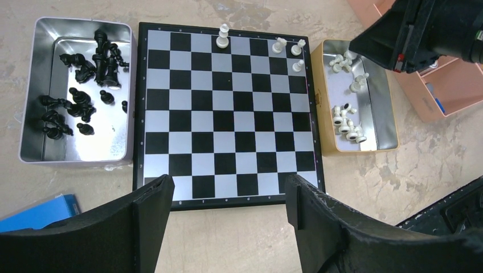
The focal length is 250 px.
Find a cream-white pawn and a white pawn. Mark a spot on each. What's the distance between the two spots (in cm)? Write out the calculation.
Cream-white pawn: at (295, 49), depth ≈ 41.2 cm
White pawn: at (222, 40), depth ≈ 38.1 cm
Difference in the image plane ≈ 12.1 cm
Depth difference = 41.2 - 38.1 = 3.1 cm
Total distance = sqrt(difference in the image plane^2 + depth difference^2) = sqrt(12.1^2 + 3.1^2) = 12.5 cm
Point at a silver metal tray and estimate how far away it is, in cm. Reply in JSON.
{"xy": [62, 34], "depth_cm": 34.6}
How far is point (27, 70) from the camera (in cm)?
33.8
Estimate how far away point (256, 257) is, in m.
0.35
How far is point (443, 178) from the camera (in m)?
0.45
